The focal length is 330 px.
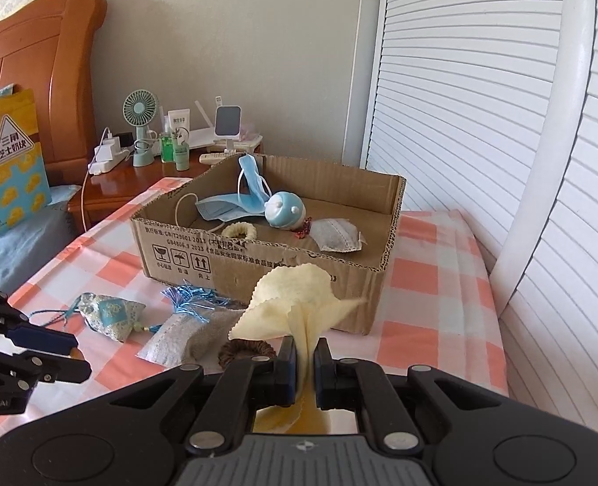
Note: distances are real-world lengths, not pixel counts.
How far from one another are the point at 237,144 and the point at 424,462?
87.2 centimetres

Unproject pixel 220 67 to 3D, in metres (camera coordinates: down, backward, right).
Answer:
(-0.535, -0.881, -0.237)

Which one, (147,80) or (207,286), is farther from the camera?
(147,80)

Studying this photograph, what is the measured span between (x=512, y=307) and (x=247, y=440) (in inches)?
15.53

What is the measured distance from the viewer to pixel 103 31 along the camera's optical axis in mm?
734

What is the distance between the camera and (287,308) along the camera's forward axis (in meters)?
0.154

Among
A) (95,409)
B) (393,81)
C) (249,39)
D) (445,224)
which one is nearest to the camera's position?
(95,409)

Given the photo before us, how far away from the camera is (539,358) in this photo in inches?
11.09

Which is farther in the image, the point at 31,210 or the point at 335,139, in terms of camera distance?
the point at 335,139

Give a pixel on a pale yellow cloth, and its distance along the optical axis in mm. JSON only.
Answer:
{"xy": [295, 299], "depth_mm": 159}

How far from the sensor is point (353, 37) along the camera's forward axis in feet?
2.834

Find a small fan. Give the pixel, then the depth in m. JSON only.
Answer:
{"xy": [140, 112], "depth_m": 0.751}

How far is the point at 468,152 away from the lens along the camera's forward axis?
487 mm

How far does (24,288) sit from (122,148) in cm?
65.6

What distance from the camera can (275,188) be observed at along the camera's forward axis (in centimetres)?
50.5

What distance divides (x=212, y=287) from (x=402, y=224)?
11.31 inches

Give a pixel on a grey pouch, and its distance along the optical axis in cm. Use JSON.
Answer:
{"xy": [338, 235], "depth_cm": 35.7}

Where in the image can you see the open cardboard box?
(268, 266)

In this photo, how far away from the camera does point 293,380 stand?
9.9 centimetres

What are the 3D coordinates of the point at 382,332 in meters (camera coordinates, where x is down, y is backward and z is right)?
(0.081, -0.287, 0.076)

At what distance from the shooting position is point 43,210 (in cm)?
63.8
